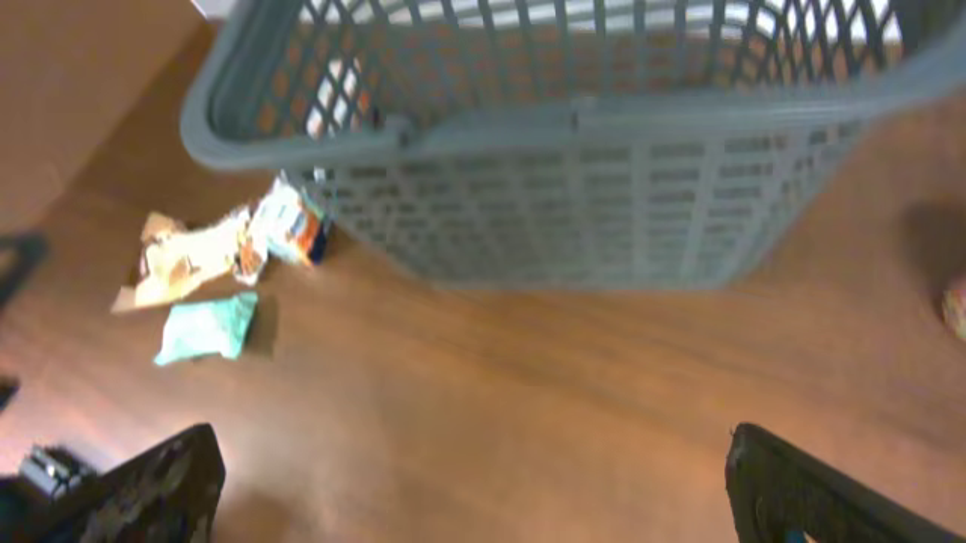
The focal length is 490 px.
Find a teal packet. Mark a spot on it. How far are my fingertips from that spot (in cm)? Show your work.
Where the fingertips would meet: pixel (477, 449), depth ~ 9.5 cm
Teal packet: pixel (206, 326), depth ~ 56.4 cm
Ahead = object depth - fingertip depth = 56.4 - 9.5 = 46.9 cm
Right of the fingertips ~ -31.6 cm
Down from the fingertips ~ 3.1 cm
Total distance = sqrt(ahead**2 + right**2 + down**2) = sqrt(46.9**2 + (-31.6)**2 + 3.1**2) = 56.6 cm
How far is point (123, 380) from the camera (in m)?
0.599
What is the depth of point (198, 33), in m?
0.950
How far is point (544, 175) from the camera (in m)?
0.286
